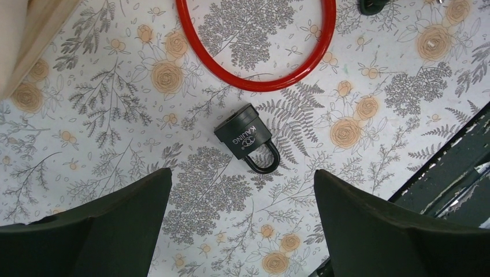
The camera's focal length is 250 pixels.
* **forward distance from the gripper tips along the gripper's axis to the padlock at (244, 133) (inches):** 4.5
